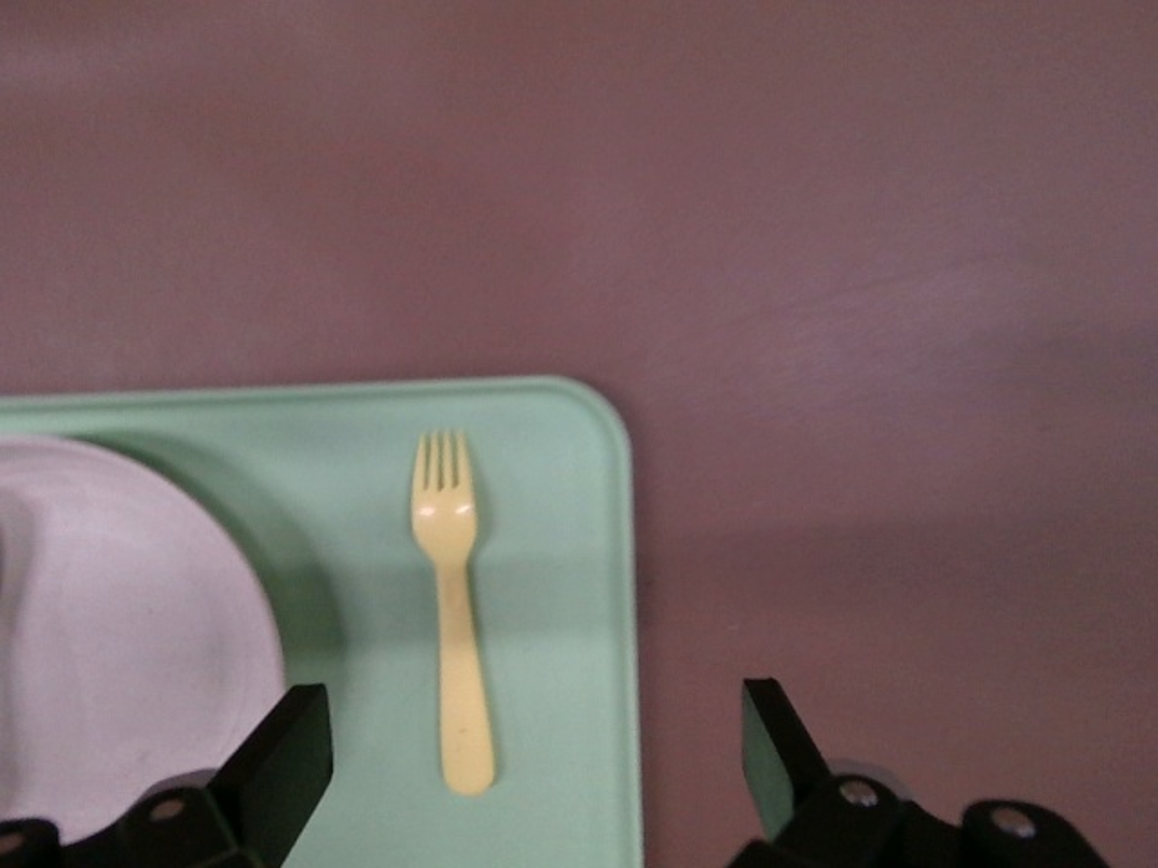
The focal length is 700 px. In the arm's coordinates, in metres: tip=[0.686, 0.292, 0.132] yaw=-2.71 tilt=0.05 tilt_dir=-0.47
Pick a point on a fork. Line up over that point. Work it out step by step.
Fork: pixel (455, 599)
Where the gripper would land: (563, 554)
Error right in the image ≈ -0.046 m
Error up in the image ≈ -0.018 m
Image right, in the arm's axes = (cos(yaw), sin(yaw)) = (cos(-2.71), sin(-2.71)) = (-0.908, -0.418)
Image up, in the arm's axes = (-sin(yaw), cos(yaw)) = (0.418, -0.908)
Move = error right × image right + error up × image up = -0.046 × (-0.908, -0.418) + (-0.018) × (0.418, -0.908) = (0.034, 0.036) m
Target = tip + move = (0.686, 0.292) + (0.034, 0.036) = (0.720, 0.328) m
Distance to move = √(0.034² + 0.036²) = 0.050 m
Lined up before moving (within 0.02 m)? 0.050 ≥ 0.02, so no
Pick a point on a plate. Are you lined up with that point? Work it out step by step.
Plate: pixel (109, 617)
Where the gripper would land: (563, 554)
Error right in the image ≈ -0.192 m
Error up in the image ≈ -0.026 m
Image right, in the arm's axes = (cos(yaw), sin(yaw)) = (cos(-2.71), sin(-2.71)) = (-0.908, -0.418)
Image up, in the arm's axes = (-sin(yaw), cos(yaw)) = (0.418, -0.908)
Move = error right × image right + error up × image up = -0.192 × (-0.908, -0.418) + (-0.026) × (0.418, -0.908) = (0.163, 0.104) m
Target = tip + move = (0.686, 0.292) + (0.163, 0.104) = (0.849, 0.396) m
Distance to move = √(0.163² + 0.104²) = 0.193 m
Lined up (within 0.02 m)? 0.193 ≥ 0.02, so no
